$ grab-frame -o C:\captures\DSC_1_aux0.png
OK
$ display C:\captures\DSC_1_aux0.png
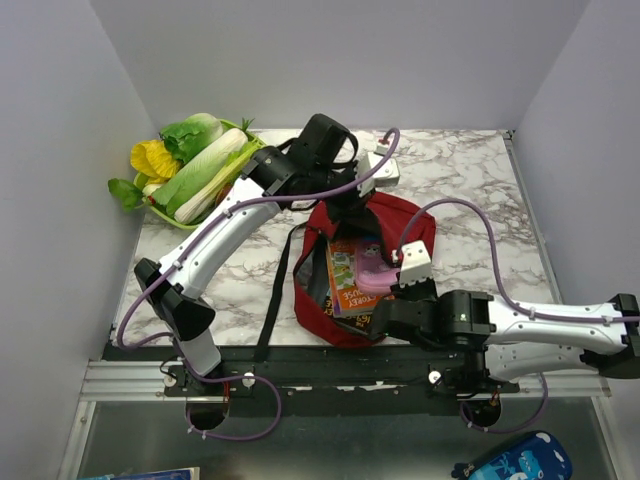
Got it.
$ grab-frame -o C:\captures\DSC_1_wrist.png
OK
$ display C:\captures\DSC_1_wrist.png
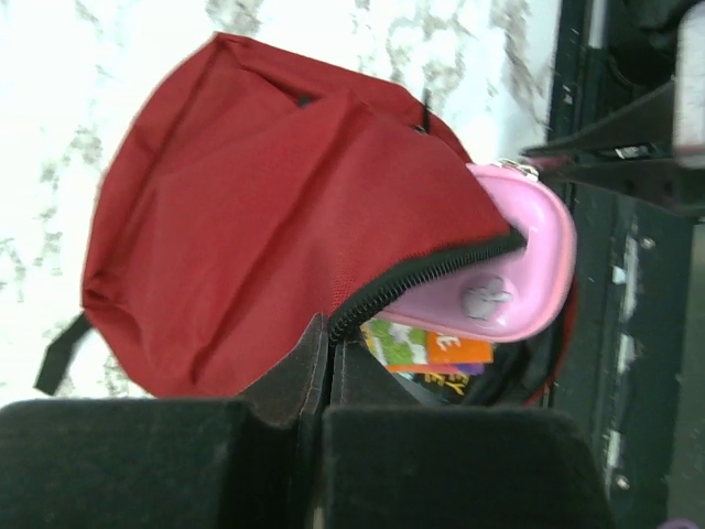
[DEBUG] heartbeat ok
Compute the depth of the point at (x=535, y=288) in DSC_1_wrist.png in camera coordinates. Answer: 0.231m.
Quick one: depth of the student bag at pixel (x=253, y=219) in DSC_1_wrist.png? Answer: 0.348m.
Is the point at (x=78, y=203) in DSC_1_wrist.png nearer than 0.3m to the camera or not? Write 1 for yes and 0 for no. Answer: 0
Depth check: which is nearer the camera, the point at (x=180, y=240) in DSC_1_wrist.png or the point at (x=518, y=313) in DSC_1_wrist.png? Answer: The point at (x=518, y=313) in DSC_1_wrist.png.
